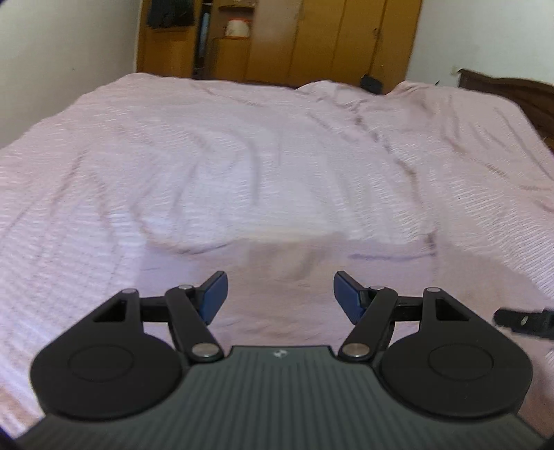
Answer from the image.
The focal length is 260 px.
The point at (x=315, y=157) sits 21.1 inches from the camera.
The bed at (x=87, y=194) sits 11.3 inches from the camera.
The small pink garment at (x=277, y=256) sits 10.6 inches from the camera.
The point at (x=293, y=331) sits 7.8 inches from the camera.
